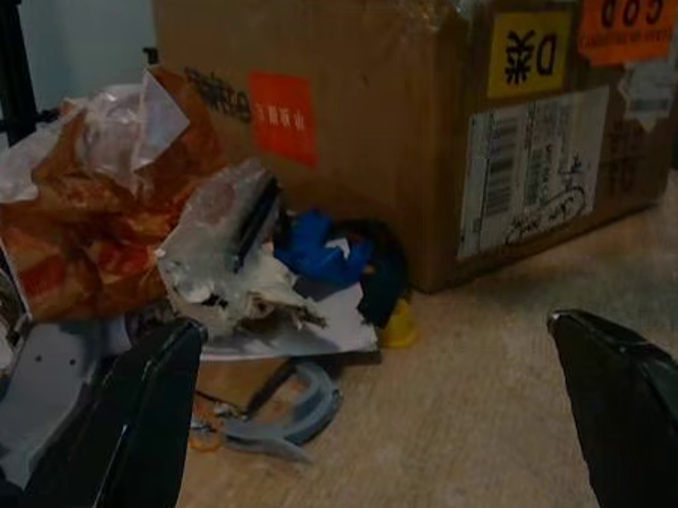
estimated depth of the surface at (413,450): 26 cm
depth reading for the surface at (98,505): 6 cm
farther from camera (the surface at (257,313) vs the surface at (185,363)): the surface at (257,313)
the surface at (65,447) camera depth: 7 cm
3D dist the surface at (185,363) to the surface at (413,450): 19 cm
